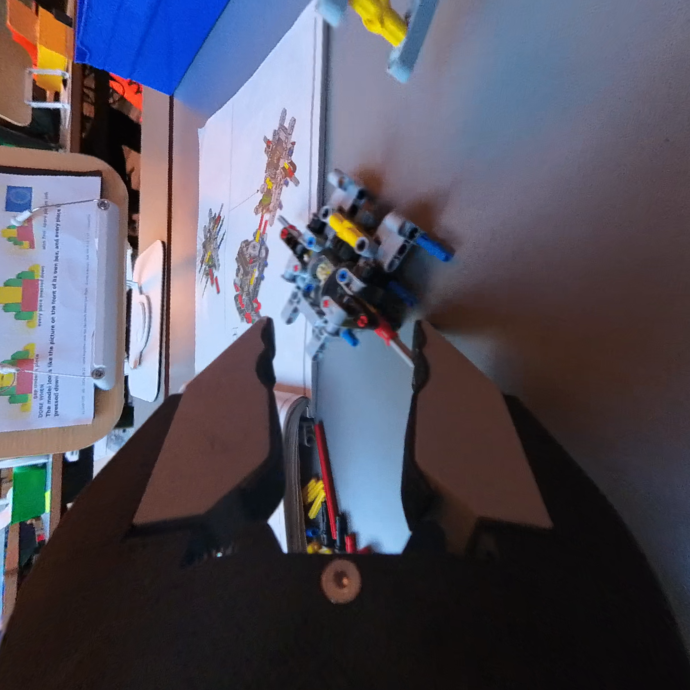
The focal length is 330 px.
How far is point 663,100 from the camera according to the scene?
0.324ft

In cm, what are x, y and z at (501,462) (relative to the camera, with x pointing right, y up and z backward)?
(3.4, -2.6, -7.2)

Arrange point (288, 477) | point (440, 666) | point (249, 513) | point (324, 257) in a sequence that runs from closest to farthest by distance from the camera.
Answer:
point (440, 666)
point (249, 513)
point (324, 257)
point (288, 477)

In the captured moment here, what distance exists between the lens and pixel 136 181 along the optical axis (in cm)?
235.2

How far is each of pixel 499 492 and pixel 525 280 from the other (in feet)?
0.28

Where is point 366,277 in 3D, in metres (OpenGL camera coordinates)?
(0.010, 0.030, -0.149)

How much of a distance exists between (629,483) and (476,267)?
89mm

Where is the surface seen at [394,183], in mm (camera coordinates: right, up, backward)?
(25, 82, -169)

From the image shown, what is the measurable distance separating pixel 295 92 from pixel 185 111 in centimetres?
26.8

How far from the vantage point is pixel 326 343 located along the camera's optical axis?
0.18m

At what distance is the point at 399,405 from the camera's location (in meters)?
0.16

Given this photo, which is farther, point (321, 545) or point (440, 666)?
point (321, 545)

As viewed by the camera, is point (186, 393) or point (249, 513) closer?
point (249, 513)

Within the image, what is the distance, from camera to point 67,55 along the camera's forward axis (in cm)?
163.8

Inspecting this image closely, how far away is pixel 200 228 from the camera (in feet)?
1.14

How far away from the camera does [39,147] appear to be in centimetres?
145.6

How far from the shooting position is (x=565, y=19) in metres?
0.12

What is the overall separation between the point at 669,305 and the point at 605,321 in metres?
0.01

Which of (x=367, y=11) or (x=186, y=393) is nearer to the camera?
(x=186, y=393)

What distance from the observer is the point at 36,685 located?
0.138 ft

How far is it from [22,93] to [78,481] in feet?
5.35

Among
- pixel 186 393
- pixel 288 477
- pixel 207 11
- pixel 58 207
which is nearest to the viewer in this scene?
pixel 186 393

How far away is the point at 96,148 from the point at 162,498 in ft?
7.19
